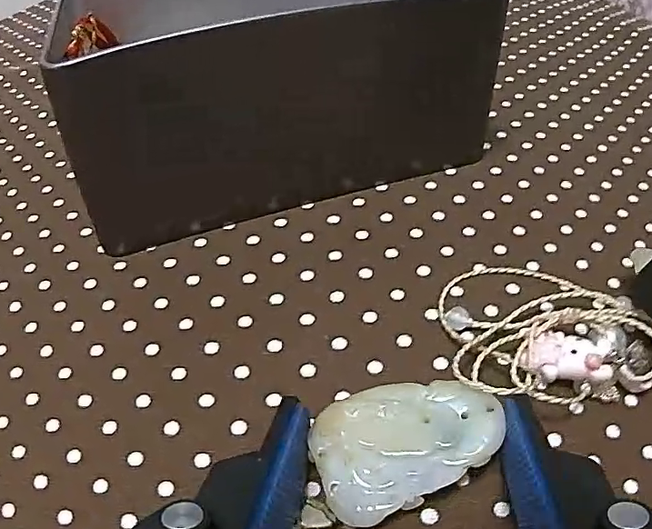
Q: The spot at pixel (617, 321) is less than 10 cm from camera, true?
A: No.
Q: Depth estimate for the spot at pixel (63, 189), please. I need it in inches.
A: Around 7.8 in.
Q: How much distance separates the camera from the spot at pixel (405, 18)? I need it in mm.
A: Around 149 mm.
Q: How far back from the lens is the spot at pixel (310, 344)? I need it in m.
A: Around 0.147 m.
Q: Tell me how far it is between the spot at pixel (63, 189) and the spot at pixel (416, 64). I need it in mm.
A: Around 137 mm.
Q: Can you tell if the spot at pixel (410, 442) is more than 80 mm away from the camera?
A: Yes.
